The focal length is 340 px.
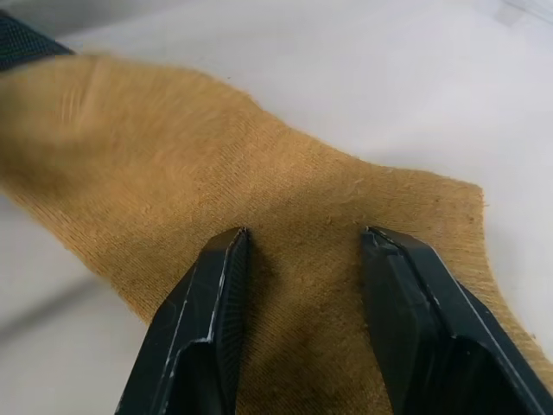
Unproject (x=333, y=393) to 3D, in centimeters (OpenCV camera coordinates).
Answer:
(1.4, 4.3, 7.7)

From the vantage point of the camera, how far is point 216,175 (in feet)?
0.352

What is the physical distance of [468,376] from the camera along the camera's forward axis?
0.057m

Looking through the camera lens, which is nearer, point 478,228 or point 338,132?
point 478,228

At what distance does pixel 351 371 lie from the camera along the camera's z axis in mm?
79

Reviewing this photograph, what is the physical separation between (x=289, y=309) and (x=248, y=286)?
0.040ft

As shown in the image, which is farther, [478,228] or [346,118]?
[346,118]

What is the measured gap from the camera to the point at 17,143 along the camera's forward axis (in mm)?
107

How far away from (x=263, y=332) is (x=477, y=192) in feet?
0.250

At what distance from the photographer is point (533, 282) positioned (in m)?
0.101

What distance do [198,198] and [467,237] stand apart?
7.9 cm

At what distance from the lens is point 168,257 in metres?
0.094

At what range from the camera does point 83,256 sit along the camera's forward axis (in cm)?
9.1

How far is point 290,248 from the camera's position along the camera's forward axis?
0.096 m

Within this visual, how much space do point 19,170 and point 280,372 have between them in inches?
3.81

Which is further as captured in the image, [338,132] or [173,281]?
[338,132]

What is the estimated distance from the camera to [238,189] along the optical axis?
105 millimetres

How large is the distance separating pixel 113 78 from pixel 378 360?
0.124m

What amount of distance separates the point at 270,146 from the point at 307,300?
5.2cm

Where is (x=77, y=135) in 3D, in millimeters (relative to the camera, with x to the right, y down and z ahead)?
(-64, -23, 111)

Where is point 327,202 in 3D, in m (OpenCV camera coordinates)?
(0.017, -0.001, 0.103)
